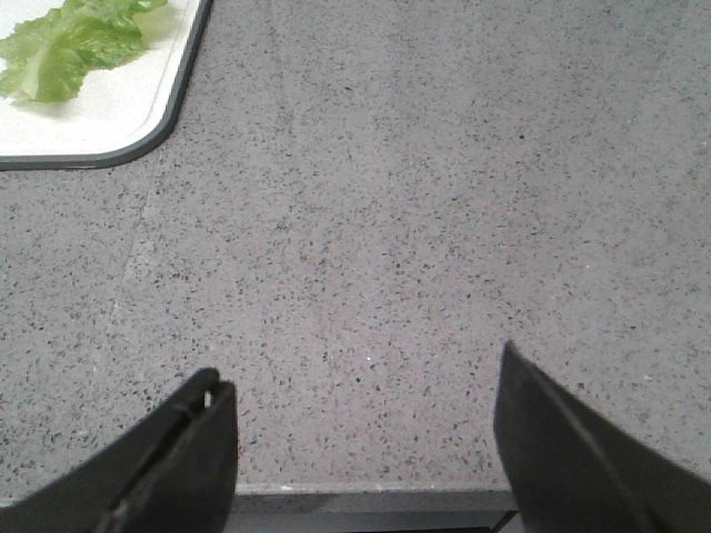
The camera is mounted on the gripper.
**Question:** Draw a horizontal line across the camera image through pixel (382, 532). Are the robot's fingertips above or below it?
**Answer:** Above.

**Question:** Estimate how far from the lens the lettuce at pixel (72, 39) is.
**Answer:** 40.6cm.

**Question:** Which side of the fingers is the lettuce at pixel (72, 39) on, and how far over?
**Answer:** 21.1cm left.

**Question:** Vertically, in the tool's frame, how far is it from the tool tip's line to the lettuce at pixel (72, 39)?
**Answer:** 7.6cm up.

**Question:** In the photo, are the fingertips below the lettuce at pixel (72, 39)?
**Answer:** Yes.

